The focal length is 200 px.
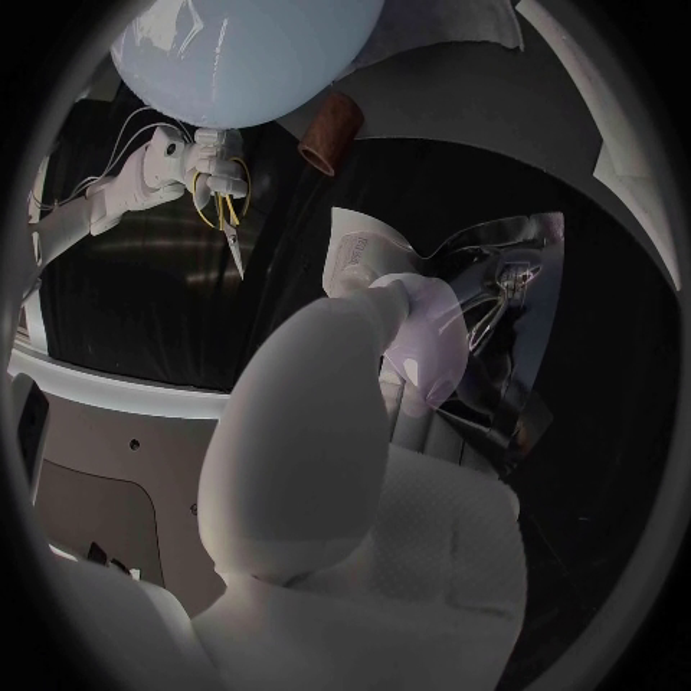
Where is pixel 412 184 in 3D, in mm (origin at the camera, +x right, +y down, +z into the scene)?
(243, -483, 611)

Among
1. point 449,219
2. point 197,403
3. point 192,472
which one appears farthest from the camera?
point 197,403

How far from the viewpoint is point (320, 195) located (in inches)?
38.43

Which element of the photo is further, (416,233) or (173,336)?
(173,336)

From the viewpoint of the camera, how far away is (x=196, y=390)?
1311 millimetres

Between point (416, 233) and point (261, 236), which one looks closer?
point (416, 233)

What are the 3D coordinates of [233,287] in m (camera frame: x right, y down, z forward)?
(-0.769, -0.321, 1.170)

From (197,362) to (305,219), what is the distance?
3.808 ft

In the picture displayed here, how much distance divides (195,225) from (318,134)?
3.413 ft

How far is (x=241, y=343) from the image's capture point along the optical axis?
1.394m

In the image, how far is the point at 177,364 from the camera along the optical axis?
1.145 m

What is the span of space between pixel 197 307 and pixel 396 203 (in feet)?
4.198

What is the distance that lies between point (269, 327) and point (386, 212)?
3.027ft

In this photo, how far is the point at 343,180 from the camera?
0.864 metres

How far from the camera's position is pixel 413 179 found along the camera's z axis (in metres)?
0.608

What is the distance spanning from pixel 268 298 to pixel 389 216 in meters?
0.953

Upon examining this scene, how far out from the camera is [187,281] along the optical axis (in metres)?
0.952

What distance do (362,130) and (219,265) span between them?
1113 millimetres

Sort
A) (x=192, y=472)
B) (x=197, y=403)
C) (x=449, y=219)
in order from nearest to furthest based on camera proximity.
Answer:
(x=449, y=219)
(x=192, y=472)
(x=197, y=403)

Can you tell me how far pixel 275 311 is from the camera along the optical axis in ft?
4.002

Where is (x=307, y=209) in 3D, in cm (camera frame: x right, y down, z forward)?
(-23.9, -65.7, 104.8)

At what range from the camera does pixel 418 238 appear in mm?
586
